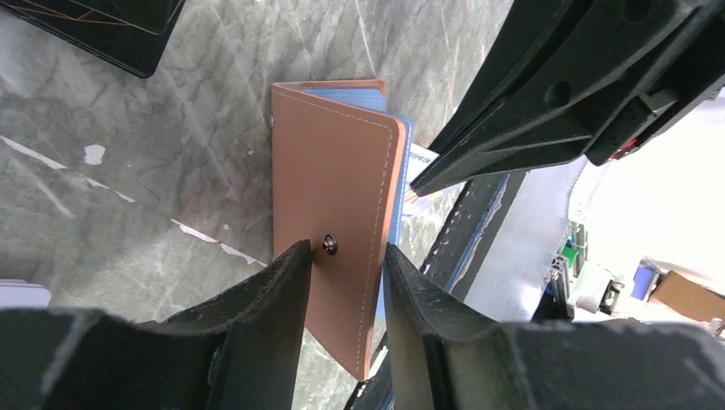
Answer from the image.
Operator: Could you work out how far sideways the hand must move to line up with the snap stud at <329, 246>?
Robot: 7mm left
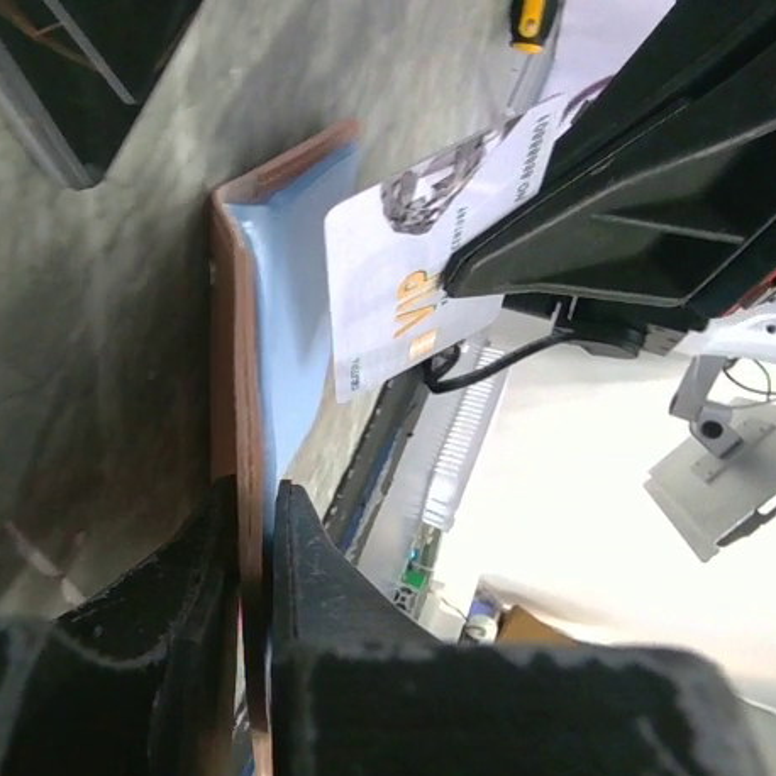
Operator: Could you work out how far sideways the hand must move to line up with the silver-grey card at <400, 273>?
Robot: 29mm right
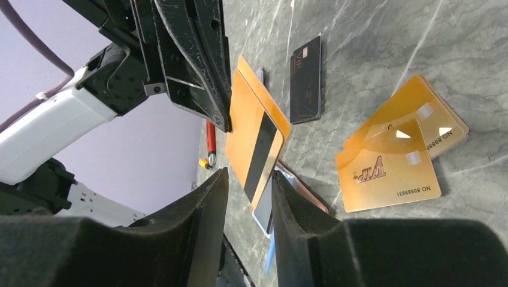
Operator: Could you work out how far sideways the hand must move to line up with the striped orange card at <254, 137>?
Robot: 3mm right
